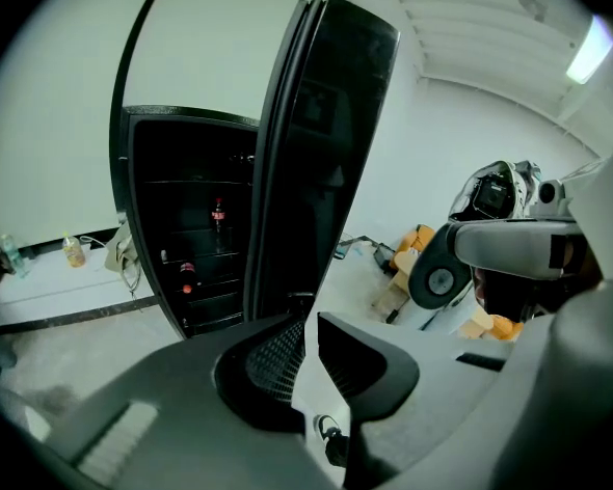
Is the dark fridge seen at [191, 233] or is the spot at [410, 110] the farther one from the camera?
The spot at [410, 110], I'd say.
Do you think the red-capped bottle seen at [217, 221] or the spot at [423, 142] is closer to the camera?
It looks like the red-capped bottle seen at [217, 221] is nearer.
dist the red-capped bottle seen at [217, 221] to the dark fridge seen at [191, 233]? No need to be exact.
They're about 135 millimetres apart.
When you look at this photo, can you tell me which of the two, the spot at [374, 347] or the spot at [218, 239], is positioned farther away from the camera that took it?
Looks like the spot at [218, 239].
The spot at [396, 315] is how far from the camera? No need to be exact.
Maybe 1074 millimetres.
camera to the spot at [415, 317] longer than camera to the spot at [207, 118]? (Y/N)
Y.
